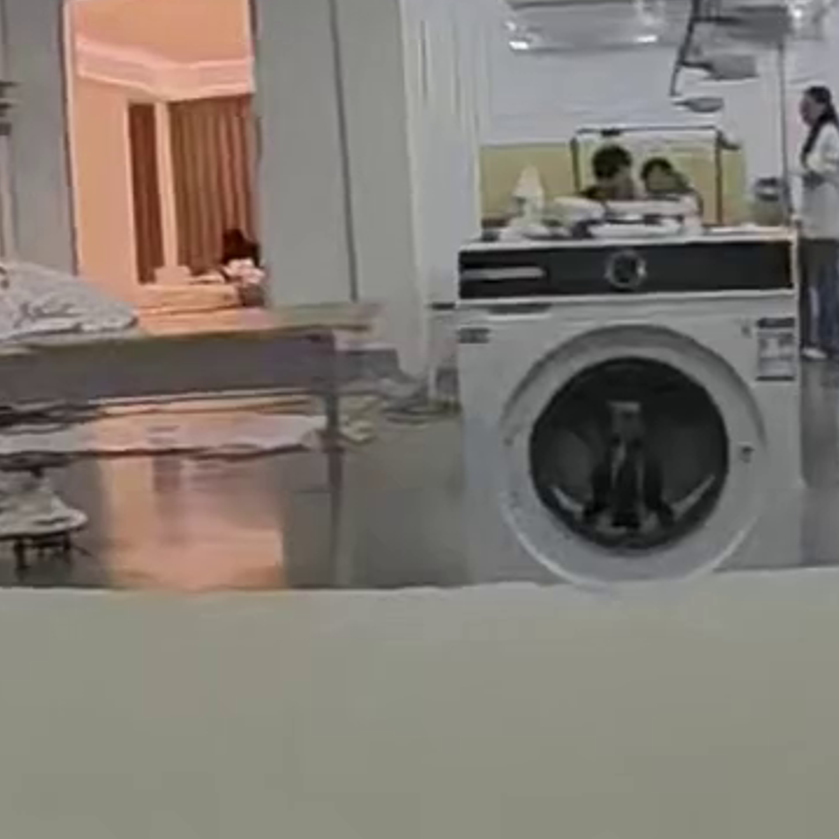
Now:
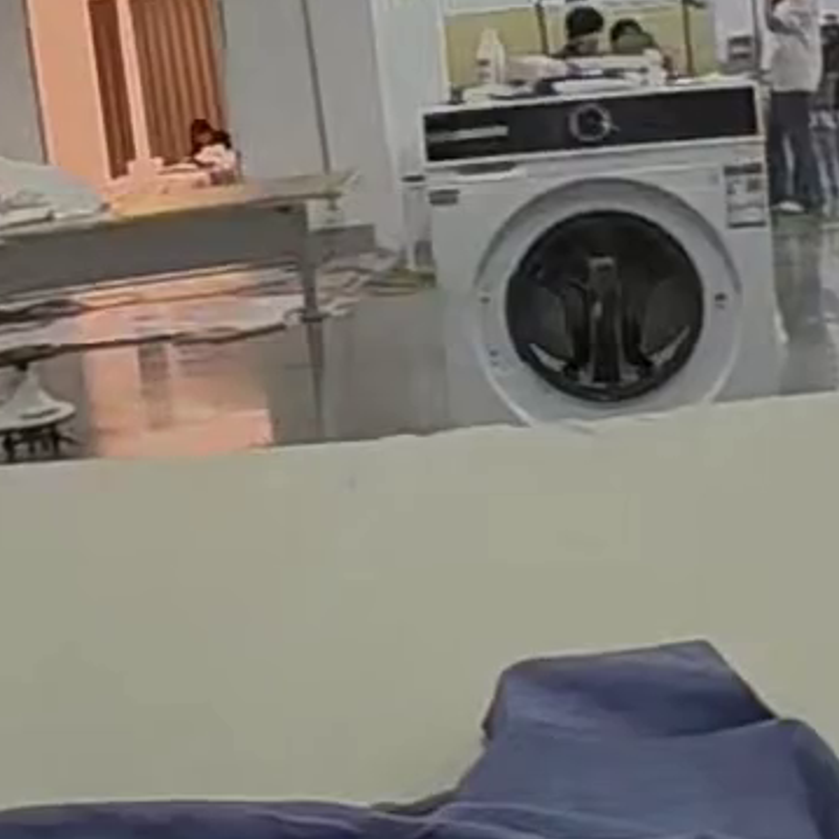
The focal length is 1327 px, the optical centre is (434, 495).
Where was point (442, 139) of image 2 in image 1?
[475, 276]
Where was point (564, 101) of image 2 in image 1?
[600, 247]
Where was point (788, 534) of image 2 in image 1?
[820, 719]
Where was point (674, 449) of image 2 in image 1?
[702, 625]
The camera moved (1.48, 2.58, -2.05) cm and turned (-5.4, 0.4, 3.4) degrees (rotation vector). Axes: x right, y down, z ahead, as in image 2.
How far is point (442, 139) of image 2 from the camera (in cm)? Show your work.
In image 1: (475, 276)
Lens distortion: too large to triangulate
Estimated depth ≈ 224.1 cm
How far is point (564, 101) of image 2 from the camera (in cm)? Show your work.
In image 1: (600, 247)
Lens distortion: too large to triangulate
Estimated depth ≈ 219.6 cm
